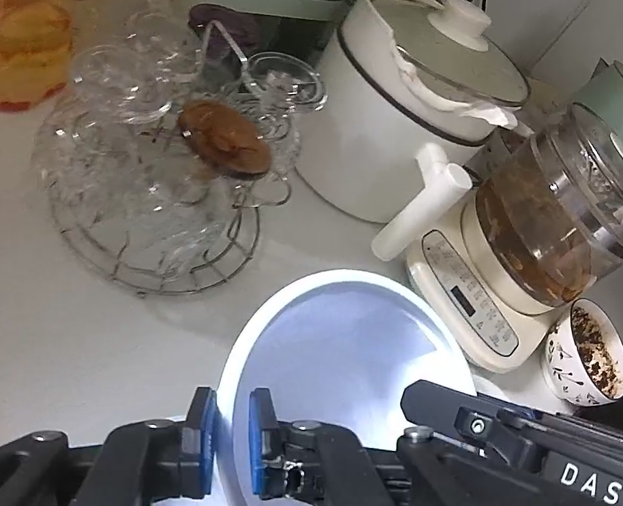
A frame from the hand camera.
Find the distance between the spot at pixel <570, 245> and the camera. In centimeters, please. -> 43.0 cm
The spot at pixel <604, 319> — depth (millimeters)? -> 540 mm
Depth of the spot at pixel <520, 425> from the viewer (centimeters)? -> 14.9 cm
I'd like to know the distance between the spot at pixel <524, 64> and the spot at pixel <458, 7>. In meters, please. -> 0.677 m
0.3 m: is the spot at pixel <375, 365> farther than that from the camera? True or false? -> false
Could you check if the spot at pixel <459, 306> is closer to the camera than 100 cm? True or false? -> true
